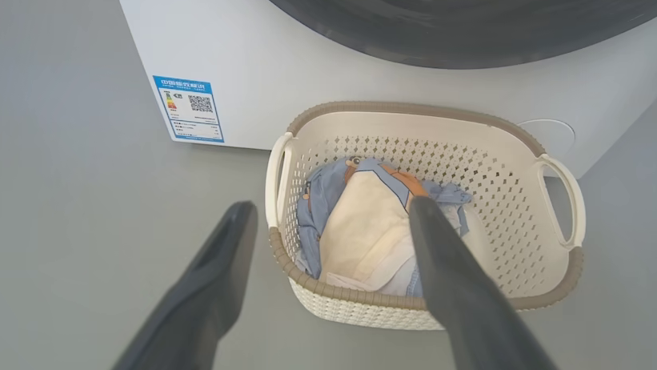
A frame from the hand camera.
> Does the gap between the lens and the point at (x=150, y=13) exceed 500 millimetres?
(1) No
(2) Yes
1
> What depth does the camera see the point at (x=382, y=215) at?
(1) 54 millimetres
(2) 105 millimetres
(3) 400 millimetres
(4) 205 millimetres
3
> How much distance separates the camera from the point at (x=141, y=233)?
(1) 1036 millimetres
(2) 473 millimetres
2
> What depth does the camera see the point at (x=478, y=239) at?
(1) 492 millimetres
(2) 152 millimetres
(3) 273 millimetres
1
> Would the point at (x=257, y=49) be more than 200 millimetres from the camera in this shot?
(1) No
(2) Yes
2
